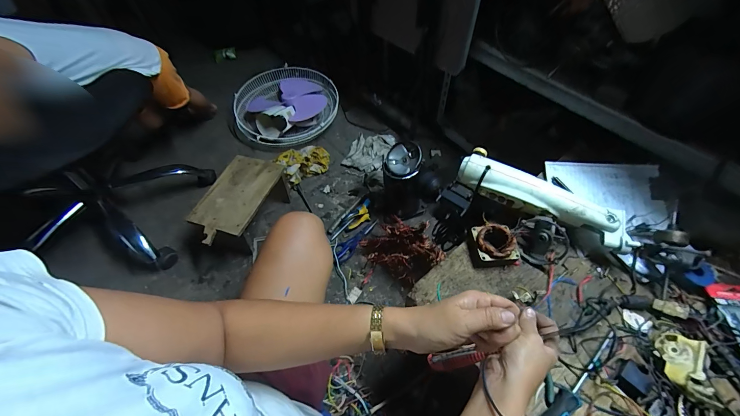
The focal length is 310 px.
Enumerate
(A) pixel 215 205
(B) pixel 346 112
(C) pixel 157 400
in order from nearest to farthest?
(C) pixel 157 400 < (A) pixel 215 205 < (B) pixel 346 112

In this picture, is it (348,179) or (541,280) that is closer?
(541,280)

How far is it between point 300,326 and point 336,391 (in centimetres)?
49.8

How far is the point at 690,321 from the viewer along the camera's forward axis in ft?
1.646

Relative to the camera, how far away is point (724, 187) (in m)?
0.636

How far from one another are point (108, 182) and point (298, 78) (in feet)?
2.848

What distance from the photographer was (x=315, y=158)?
3.845ft

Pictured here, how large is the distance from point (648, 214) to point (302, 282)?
69.1cm

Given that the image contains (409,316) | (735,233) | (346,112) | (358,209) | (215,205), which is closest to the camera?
(409,316)

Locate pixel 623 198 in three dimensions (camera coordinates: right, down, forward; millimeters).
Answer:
(519, -19, 635)

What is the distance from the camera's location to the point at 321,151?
3.931 feet

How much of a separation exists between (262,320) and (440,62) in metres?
1.015

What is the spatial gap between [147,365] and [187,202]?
3.285 ft

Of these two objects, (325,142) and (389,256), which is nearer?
(389,256)

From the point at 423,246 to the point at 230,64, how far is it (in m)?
1.447

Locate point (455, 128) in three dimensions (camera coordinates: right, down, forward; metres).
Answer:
(0.342, -0.317, 1.235)

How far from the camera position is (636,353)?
1.605 feet

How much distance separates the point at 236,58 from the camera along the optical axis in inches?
63.96

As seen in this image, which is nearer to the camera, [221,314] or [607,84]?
[221,314]

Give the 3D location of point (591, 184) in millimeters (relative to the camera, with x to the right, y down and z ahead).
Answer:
(470, -50, 661)

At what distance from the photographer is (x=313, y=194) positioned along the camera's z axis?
3.740ft

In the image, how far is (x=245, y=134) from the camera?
4.111ft

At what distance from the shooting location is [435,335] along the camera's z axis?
31.3cm
